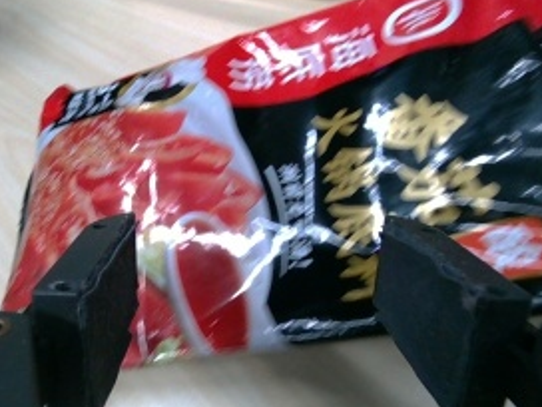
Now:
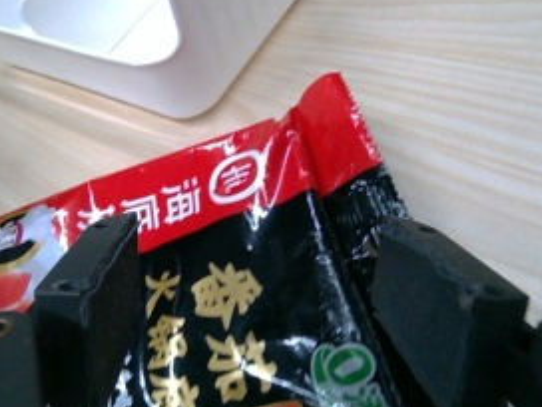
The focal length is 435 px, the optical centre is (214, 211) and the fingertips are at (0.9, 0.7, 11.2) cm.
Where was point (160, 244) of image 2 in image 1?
[326, 89]
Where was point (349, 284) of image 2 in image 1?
out of view
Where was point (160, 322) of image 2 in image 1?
[340, 155]
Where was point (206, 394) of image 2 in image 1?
[403, 220]
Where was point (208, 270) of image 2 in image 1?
[394, 104]
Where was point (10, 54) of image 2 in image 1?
out of view
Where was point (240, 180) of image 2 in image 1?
[426, 19]
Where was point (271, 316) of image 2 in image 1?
[481, 142]
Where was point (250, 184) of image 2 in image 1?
[440, 21]
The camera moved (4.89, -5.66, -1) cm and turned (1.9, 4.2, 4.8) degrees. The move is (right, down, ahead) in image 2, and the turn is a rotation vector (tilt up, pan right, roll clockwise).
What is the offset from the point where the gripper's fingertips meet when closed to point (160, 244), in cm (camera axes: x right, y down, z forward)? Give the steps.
In image 1: (326, 89)
Lens distortion: small
With the camera's turn undone = (326, 89) rotated by (-1.9, -4.2, -4.8) degrees = (282, 99)
Shift in y = 99 − 244 = -145 px
Pixels from centre = 99 − 211 = -112 px
Depth = (focal length × move down − pixels from centre × move ahead) / shift = (435 × (-5.66) − (-112) × (-1)) / (-145) = (-2462.1 − 112) / (-145) = -2574.1 / (-145) = 17.8 cm
Right of the camera = (x − centre x) × depth / focal length = (160 − 214) × 17.8 / 435 = -2.2 cm
Down from the camera = (y − centre y) × depth / focal length = (244 − 211) × 17.8 / 435 = 1.4 cm
Offset = (right, down, depth) − fingertips = (-2.2, 1.4, 17.8) − (0.9, 0.7, 11.2) = (-3.1, 0.7, 6.6) cm
Between the fingers? no
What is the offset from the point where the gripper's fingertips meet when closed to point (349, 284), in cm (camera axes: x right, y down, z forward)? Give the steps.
In image 1: out of view, so can't triangulate
Depth by eye ≈ 13.8 cm
Right of the camera = (x − centre x) × depth / focal length = (349 − 214) × 13.8 / 435 = 4.3 cm
Down from the camera = (y − centre y) × depth / focal length = (284 − 211) × 13.8 / 435 = 2.3 cm
Offset = (right, down, depth) − fingertips = (4.3, 2.3, 13.8) − (0.9, 0.7, 11.2) = (3.4, 1.6, 2.6) cm
Between the fingers? no
